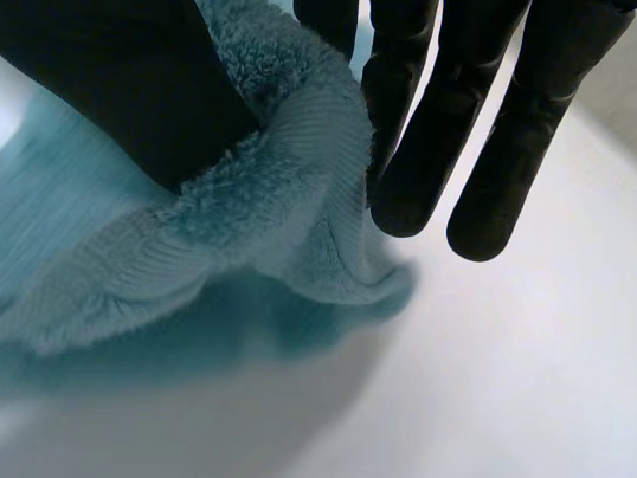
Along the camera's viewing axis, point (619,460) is 27 cm out.
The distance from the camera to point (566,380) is 28 cm.
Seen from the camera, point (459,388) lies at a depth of 25 cm.
